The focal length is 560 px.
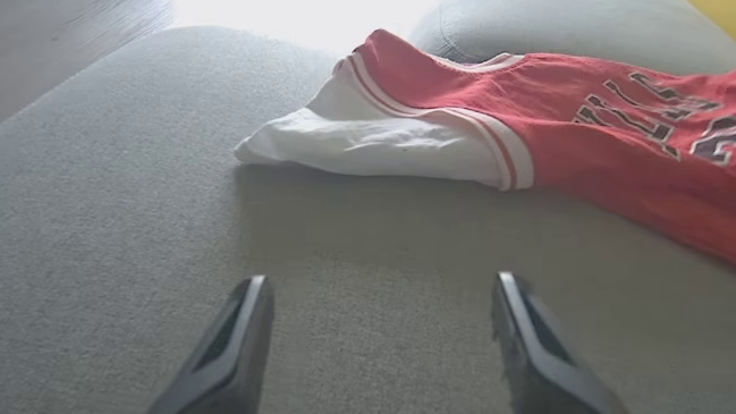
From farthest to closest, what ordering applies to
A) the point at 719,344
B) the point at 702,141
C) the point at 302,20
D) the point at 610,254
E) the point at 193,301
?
the point at 302,20 → the point at 702,141 → the point at 610,254 → the point at 719,344 → the point at 193,301

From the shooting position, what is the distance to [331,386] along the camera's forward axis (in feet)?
0.664

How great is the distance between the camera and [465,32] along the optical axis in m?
0.656

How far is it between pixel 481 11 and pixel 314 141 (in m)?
0.491

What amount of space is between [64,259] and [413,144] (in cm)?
17.0

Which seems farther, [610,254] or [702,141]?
[702,141]

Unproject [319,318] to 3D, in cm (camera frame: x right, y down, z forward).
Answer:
(-2.0, 4.4, 22.3)

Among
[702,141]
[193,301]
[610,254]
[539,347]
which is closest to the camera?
[539,347]

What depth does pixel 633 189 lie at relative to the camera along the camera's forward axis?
12.37 inches

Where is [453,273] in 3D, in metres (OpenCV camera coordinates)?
(0.039, 0.031, 0.254)

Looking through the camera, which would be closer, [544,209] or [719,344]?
[719,344]

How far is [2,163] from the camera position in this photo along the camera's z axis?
10.92 inches

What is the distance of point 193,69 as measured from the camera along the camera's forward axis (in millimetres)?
382

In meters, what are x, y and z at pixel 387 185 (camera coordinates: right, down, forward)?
(0.010, -0.011, 0.295)

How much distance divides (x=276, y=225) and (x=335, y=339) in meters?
0.069

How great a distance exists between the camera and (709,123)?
35.2cm

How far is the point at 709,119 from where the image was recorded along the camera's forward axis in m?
0.357

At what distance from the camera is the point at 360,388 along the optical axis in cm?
20.4

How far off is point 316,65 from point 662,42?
55.8cm

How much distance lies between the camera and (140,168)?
28.1cm

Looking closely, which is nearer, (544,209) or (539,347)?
(539,347)

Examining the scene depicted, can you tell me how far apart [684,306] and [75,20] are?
1.291 metres

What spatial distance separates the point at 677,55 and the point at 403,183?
0.590 meters
